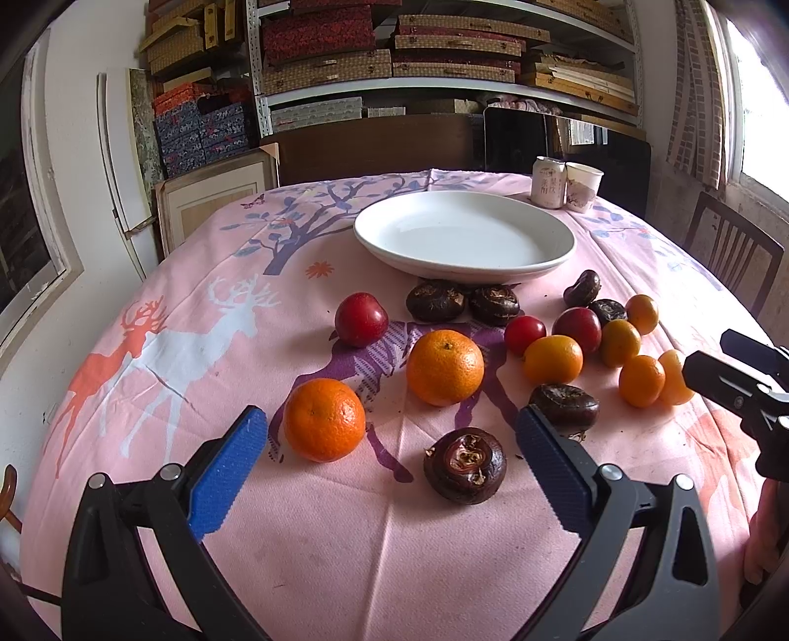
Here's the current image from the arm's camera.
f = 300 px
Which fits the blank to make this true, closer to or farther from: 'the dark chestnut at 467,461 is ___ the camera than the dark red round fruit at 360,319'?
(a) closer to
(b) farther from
a

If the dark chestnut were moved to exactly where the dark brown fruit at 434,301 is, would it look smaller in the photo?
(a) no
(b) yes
b

